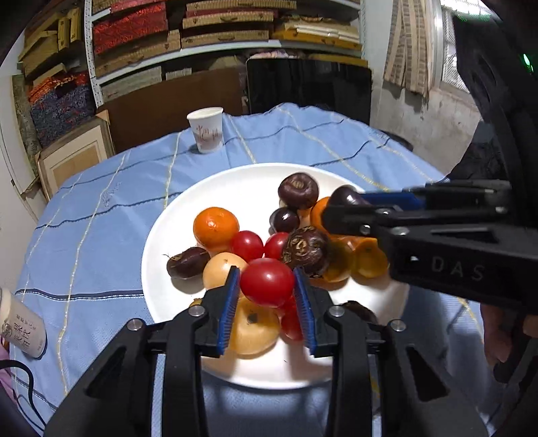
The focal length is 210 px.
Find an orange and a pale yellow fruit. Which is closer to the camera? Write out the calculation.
Orange: at (215, 229), depth ≈ 18.3 cm
Pale yellow fruit: at (254, 328), depth ≈ 12.2 cm
Depths: 12.2 < 18.3
Answer: pale yellow fruit
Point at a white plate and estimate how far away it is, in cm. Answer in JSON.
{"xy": [235, 192], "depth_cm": 26.1}
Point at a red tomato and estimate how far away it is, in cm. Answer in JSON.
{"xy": [266, 281], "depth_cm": 10.1}
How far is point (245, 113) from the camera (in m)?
1.167
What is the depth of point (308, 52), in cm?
107.9
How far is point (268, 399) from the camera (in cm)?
11.3
